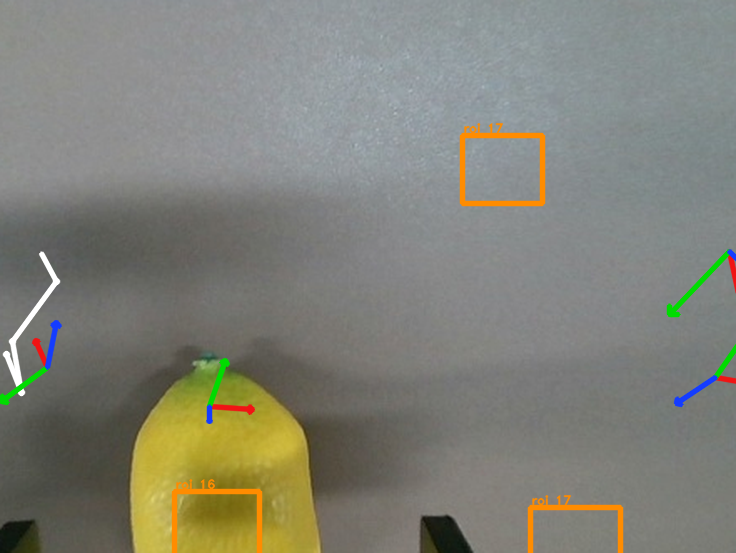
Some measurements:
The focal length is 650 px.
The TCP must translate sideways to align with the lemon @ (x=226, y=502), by 0.3 cm left.
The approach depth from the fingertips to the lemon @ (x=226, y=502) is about 2.0 cm.
